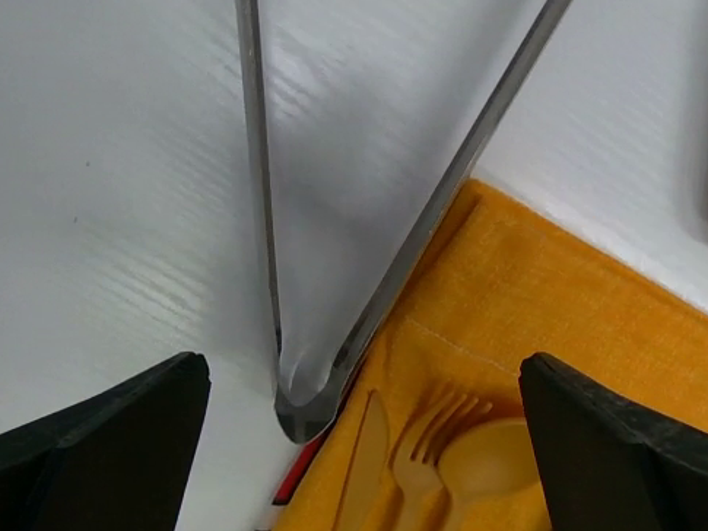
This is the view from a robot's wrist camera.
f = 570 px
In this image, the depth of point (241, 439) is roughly 202 mm.
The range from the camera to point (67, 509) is 86 mm.
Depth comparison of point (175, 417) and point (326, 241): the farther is point (326, 241).
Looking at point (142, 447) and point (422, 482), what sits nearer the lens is point (142, 447).
